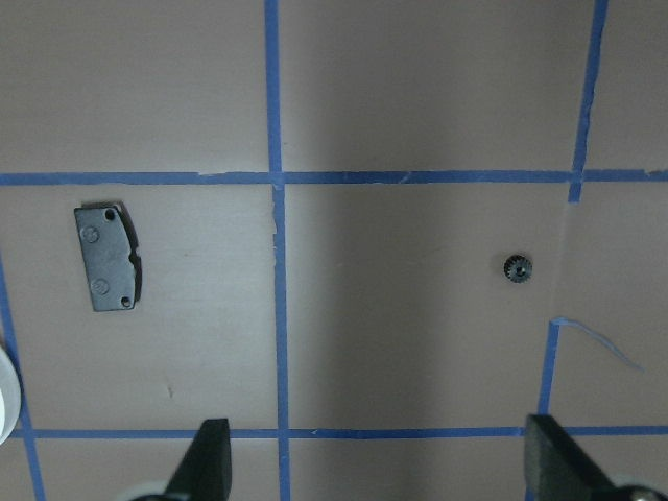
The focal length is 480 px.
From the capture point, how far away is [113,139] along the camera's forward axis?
38.1cm

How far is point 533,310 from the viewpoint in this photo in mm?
424

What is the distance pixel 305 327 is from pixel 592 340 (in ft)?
0.842

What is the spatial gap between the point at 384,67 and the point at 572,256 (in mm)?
222

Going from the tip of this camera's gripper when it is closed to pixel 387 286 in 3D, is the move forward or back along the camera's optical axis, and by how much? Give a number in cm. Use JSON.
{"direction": "forward", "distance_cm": 25.7}

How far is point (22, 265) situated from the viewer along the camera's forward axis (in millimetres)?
409

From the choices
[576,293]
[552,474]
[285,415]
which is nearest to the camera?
[552,474]

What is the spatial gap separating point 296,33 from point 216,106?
0.082 metres

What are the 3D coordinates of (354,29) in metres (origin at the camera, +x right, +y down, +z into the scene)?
(0.013, -0.166, 0.360)

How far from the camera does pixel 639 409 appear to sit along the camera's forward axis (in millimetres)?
453

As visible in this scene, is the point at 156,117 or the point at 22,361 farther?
the point at 22,361

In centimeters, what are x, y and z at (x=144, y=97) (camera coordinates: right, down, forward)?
(-14.8, -11.9, 37.2)

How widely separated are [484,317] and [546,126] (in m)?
0.166

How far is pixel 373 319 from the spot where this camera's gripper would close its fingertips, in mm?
266

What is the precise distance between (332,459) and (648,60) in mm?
434

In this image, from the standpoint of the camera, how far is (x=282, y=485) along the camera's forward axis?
0.475m

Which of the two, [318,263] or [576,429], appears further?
[576,429]

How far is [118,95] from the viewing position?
1.219ft

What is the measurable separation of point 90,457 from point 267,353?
20.7 cm

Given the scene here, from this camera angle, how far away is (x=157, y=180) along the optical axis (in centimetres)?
39.0

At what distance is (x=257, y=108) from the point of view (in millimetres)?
375

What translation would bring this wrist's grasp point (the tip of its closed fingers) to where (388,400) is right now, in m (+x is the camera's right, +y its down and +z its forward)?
(0.036, 0.079, 0.288)

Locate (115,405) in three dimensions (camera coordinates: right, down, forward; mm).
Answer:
(-205, 142, 449)

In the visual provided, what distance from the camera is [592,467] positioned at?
11.4 cm

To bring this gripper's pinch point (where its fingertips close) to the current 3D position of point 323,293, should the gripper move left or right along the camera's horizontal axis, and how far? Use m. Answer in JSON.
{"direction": "left", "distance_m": 0.024}

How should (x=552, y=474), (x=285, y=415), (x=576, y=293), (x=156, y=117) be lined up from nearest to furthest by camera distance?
1. (x=552, y=474)
2. (x=156, y=117)
3. (x=576, y=293)
4. (x=285, y=415)

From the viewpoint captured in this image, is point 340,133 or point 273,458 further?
point 273,458
